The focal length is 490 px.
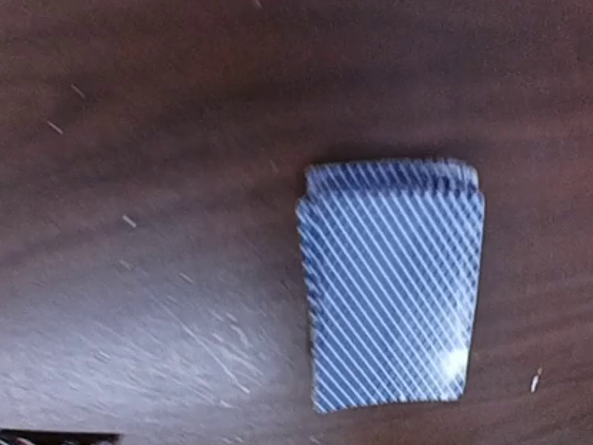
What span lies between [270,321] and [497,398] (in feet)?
0.401

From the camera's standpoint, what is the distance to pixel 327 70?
0.576 ft

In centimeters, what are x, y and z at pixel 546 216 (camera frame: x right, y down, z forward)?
(11.2, -0.3, 19.8)

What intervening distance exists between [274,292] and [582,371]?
172mm

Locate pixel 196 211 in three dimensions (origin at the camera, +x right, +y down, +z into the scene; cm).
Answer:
(-3.8, -0.4, 18.1)

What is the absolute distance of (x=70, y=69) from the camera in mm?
164

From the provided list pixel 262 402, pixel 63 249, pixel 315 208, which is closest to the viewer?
pixel 315 208

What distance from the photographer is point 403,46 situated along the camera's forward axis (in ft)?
0.579

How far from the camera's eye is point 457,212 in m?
0.160

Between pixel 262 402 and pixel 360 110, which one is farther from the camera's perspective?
pixel 262 402

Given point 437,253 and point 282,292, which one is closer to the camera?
point 437,253

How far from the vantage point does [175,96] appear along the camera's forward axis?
171 millimetres

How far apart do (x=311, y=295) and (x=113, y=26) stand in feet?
0.403

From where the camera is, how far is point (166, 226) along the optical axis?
0.181m

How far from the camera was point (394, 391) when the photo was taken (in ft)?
0.581

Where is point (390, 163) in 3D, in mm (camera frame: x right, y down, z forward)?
(34, -22, 174)

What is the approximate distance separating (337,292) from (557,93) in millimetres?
131

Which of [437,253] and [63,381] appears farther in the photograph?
[63,381]

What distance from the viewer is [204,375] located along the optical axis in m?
0.196

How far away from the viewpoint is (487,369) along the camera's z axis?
21.1 centimetres

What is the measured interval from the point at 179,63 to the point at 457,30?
0.108m

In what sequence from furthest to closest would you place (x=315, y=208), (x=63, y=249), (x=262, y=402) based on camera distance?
(x=262, y=402) > (x=63, y=249) > (x=315, y=208)
